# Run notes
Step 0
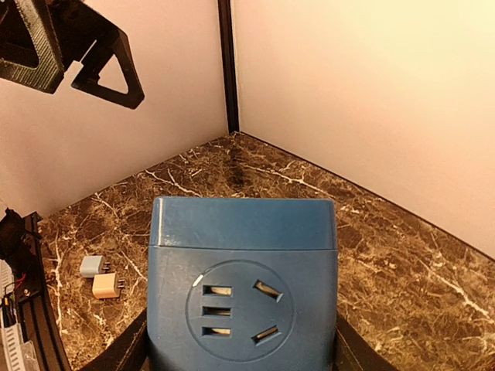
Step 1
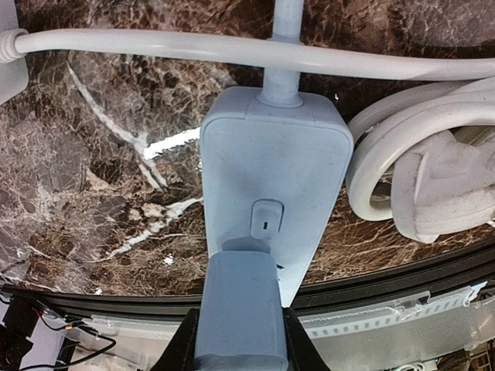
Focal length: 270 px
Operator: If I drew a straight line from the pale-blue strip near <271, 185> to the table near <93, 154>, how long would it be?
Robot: 8.9 centimeters
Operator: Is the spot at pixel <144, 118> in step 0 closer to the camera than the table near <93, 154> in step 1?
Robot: no
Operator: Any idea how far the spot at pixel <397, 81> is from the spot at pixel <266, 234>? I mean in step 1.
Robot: 7.3 centimeters
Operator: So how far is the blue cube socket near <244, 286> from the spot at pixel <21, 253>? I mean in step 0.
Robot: 57.3 centimeters
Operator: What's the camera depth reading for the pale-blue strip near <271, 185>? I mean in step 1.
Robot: 7.9 centimeters
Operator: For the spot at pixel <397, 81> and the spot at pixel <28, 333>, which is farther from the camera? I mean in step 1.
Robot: the spot at pixel <28, 333>
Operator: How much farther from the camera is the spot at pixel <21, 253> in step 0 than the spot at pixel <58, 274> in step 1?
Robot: 17.7 centimeters
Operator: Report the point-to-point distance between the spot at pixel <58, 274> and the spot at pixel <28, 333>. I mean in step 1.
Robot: 26.4 centimeters
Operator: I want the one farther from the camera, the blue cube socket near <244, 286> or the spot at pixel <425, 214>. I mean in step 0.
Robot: the spot at pixel <425, 214>
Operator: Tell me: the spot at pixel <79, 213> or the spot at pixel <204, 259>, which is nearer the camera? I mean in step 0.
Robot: the spot at pixel <204, 259>
